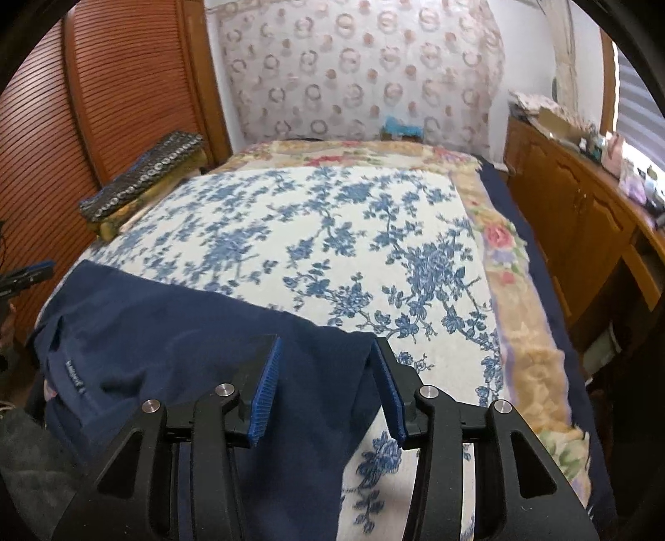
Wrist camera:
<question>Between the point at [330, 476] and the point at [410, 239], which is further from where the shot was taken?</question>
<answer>point at [410, 239]</answer>
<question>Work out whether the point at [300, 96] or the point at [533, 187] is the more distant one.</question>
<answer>point at [300, 96]</answer>
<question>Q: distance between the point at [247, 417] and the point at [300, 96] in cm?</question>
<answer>224.1</answer>
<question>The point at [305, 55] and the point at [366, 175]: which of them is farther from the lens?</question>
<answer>point at [305, 55]</answer>
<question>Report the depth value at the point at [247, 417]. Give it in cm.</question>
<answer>6.7</answer>
